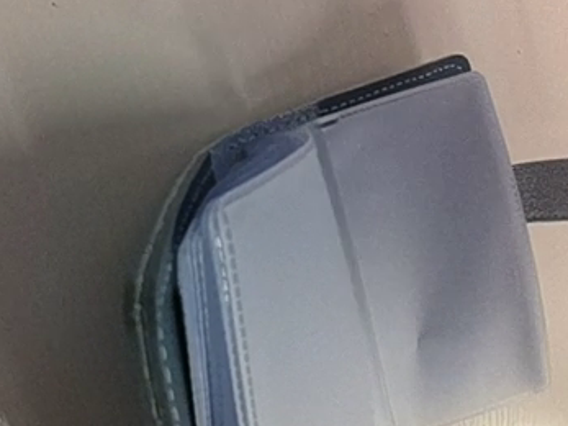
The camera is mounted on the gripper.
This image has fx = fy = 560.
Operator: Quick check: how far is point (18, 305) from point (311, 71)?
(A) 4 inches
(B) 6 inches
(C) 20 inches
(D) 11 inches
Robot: (A)
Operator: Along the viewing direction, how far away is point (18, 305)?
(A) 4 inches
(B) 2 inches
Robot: (A)
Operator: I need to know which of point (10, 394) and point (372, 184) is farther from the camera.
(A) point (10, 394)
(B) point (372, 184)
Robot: (B)
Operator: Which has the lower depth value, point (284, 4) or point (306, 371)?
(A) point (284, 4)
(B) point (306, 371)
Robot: (B)
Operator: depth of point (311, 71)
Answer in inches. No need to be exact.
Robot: 6 inches
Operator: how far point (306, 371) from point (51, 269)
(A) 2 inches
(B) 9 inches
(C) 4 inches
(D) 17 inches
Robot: (A)
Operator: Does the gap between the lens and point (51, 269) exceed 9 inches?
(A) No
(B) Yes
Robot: (A)
